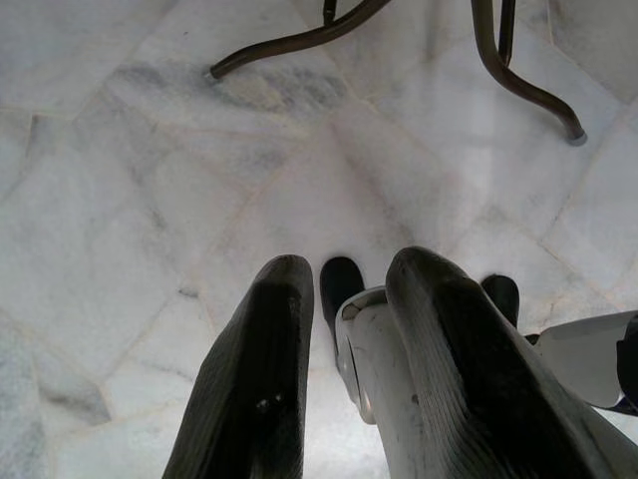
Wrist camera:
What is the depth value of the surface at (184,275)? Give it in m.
0.660 meters or so.

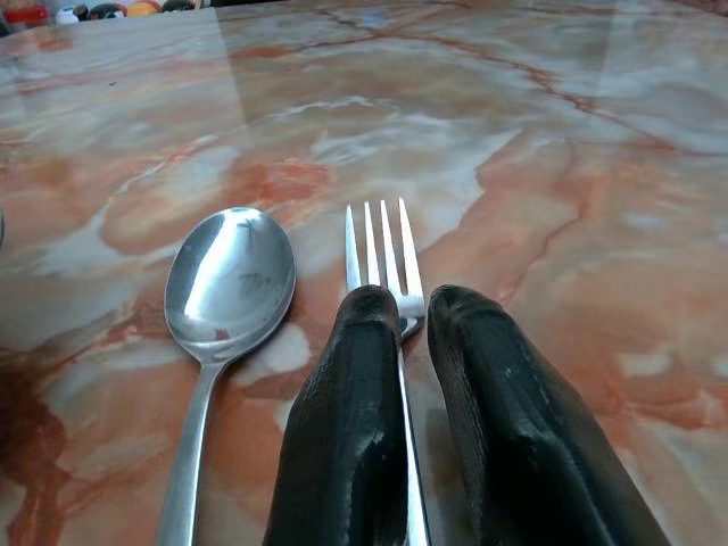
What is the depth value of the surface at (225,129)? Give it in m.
0.285 meters or so.

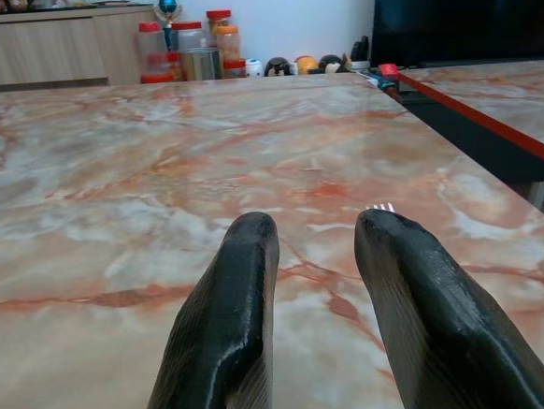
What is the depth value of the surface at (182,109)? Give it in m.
0.671 meters or so.

